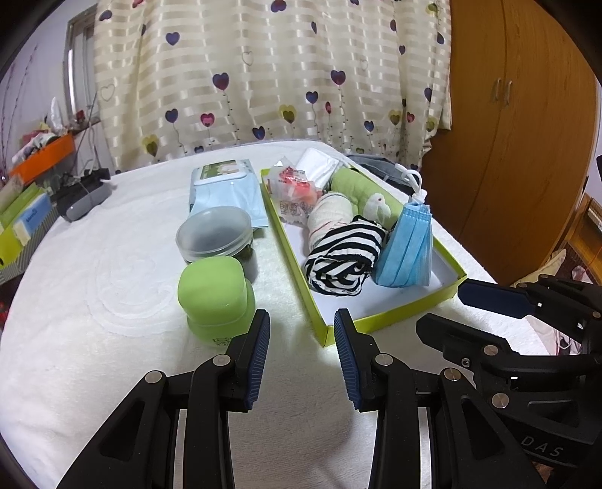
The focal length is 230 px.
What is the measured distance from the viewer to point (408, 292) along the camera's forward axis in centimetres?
20.8

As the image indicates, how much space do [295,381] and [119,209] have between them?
427 mm

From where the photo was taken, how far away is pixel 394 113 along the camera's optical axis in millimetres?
794

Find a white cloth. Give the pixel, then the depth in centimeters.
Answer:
(320, 165), 27.8 centimeters

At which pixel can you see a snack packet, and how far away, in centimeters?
[291, 187], 24.2 centimeters

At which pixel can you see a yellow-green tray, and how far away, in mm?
[391,319], 173 mm

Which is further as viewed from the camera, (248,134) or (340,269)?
(248,134)

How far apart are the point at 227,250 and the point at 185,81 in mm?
684

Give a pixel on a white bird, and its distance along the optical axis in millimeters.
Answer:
[377,209], 230 millimeters

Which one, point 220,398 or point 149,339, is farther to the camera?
point 149,339

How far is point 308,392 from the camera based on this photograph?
144mm

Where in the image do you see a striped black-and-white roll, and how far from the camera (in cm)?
(342, 259), 18.3 cm

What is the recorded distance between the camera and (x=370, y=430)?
0.396 ft

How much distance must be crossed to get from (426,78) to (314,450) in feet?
3.602

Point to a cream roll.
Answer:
(329, 216)

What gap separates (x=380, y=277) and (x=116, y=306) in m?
0.275

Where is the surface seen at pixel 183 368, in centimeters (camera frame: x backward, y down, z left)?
(-15.1, 9.0, 9.3)

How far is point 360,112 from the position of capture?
2.511 feet

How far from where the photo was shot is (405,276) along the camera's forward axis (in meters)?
0.193

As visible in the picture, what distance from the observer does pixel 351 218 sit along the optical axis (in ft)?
0.740

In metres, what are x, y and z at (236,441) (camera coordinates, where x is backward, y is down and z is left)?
(-0.114, 0.125, 0.043)

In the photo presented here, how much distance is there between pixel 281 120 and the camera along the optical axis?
2.346 ft

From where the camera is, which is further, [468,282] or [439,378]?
[468,282]
